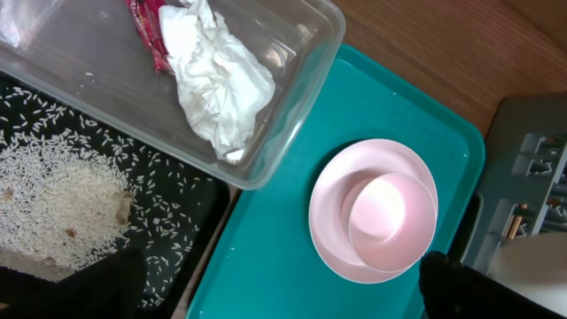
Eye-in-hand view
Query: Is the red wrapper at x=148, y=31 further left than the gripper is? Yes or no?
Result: yes
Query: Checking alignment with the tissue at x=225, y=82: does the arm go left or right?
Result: That's left.
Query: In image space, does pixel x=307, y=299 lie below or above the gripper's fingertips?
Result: In the camera image, pixel x=307, y=299 is below the gripper's fingertips.
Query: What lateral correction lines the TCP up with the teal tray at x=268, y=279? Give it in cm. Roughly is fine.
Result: Roughly 2cm to the left for the teal tray at x=268, y=279.
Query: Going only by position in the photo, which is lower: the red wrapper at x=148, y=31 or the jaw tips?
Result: The jaw tips are lower in the photo.
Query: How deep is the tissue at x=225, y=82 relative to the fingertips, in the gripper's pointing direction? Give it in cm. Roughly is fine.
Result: That'd be 23cm.
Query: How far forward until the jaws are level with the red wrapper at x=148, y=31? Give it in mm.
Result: Something like 231mm.
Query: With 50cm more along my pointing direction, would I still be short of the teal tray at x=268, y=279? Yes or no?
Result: no
